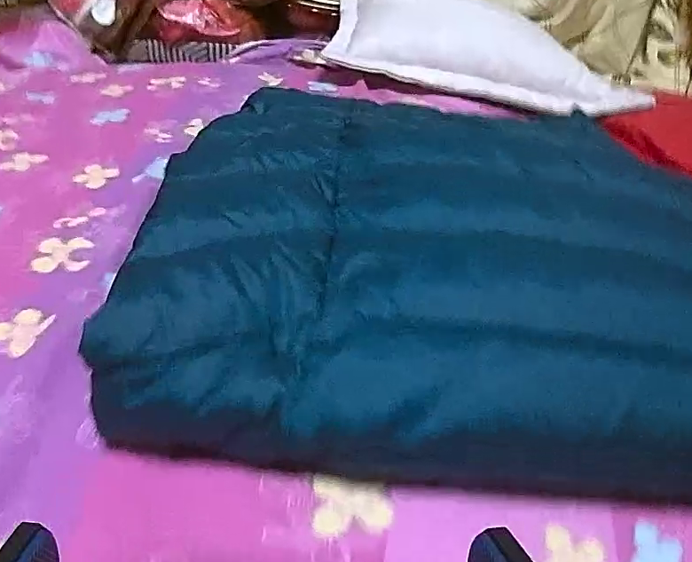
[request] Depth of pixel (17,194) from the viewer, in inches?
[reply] Roughly 14.8 in
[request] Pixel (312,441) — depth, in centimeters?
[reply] Roughly 20.3 cm
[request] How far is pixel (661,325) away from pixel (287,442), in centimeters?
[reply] Roughly 18.1 cm
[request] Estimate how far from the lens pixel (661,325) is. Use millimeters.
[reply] Roughly 230 mm
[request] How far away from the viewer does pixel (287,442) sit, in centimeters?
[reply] Roughly 20.4 cm
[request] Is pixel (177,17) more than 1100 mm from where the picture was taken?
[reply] No
